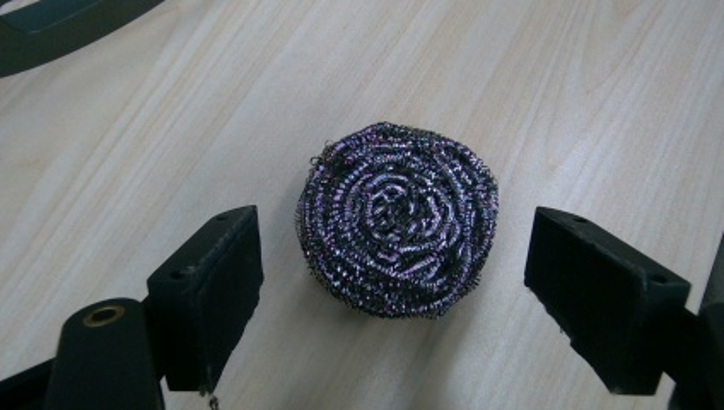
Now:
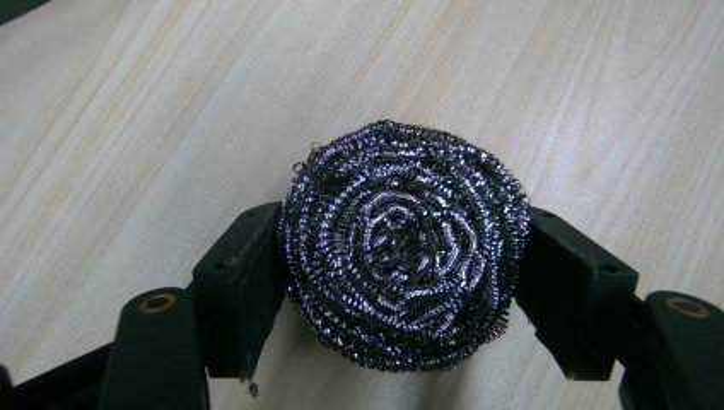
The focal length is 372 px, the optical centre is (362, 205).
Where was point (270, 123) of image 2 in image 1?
[285, 130]
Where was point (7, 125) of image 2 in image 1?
[71, 132]
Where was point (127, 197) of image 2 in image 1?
[166, 190]
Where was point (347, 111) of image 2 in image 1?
[349, 120]
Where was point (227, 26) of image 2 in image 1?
[250, 52]
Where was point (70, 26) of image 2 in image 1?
[124, 54]
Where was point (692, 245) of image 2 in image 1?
[643, 230]
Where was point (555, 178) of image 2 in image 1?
[525, 175]
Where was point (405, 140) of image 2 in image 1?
[399, 136]
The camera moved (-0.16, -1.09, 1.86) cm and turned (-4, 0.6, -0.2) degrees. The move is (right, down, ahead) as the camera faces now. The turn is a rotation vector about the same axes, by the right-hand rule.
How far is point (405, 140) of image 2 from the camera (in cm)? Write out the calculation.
Same point in image 1: (399, 136)
Lens distortion: small
Corrected for the turn = (399, 136) rotated by (4, -0.6, 0.2) degrees = (396, 109)
Disparity in y = 109 - 140 = -31 px
Pixels from centre = 109 - 205 = -96 px
Depth = (focal length * move down - pixels from centre * move ahead) / disparity = (372 * (-1.09) - (-96) * 1.86) / (-31) = (-405.48 - (-178.56)) / (-31) = -226.92 / (-31) = 7.3 cm
